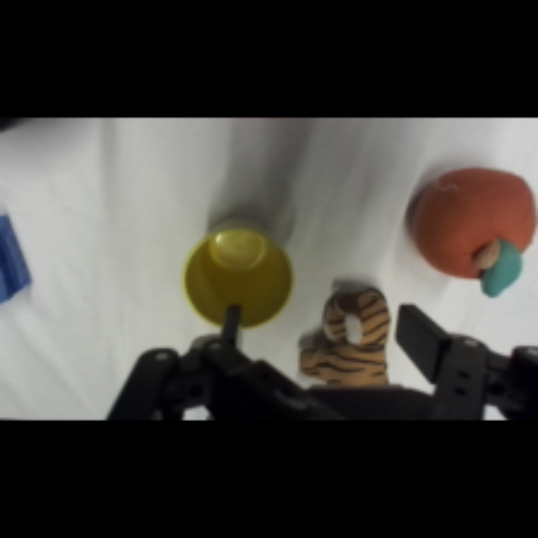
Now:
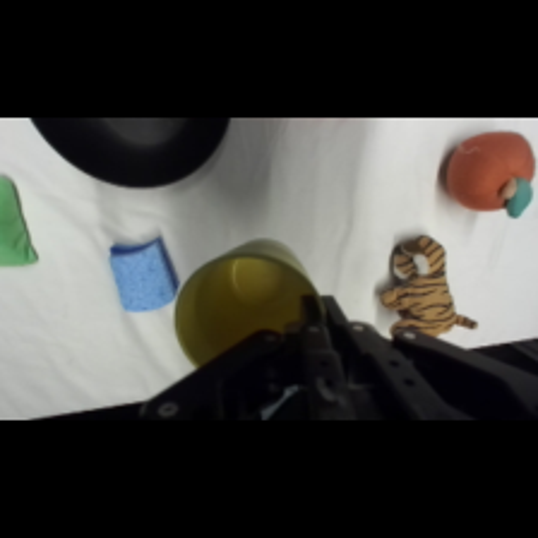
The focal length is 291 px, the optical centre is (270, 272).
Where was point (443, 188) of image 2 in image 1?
[409, 234]
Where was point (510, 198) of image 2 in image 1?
[487, 268]
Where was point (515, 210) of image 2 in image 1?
[492, 286]
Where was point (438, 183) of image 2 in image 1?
[404, 226]
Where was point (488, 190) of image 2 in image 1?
[460, 250]
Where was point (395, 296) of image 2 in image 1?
[314, 362]
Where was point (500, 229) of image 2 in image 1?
[480, 301]
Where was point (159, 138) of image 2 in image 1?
out of view
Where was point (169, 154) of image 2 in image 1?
out of view
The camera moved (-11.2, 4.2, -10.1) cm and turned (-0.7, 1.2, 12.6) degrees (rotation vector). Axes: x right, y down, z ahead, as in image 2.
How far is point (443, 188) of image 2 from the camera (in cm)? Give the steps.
Same point in image 1: (409, 234)
Lens distortion: small
With the camera's turn undone = (409, 234) rotated by (0.7, -1.2, -12.6) degrees = (390, 202)
Parallax in x = 390 - 443 = -53 px
Pixels from centre = 390 - 270 = 120 px
Depth = (focal length · move right - pixels from centre · move ahead) / parallax = (291 · (-11.2) - 120 · (-10.1)) / (-53) = (-3259.2 - (-1212)) / (-53) = -2047.2 / (-53) = 38.6 cm
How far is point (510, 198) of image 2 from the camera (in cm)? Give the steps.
Same point in image 1: (487, 268)
Lens distortion: small
With the camera's turn undone = (487, 268) rotated by (0.7, -1.2, -12.6) degrees = (472, 219)
Parallax in x = 472 - 510 = -38 px
Pixels from centre = 472 - 270 = 202 px
Depth = (focal length · move right - pixels from centre · move ahead) / parallax = (291 · (-11.2) - 202 · (-10.1)) / (-38) = (-3259.2 - (-2040.2)) / (-38) = -1219 / (-38) = 32.1 cm
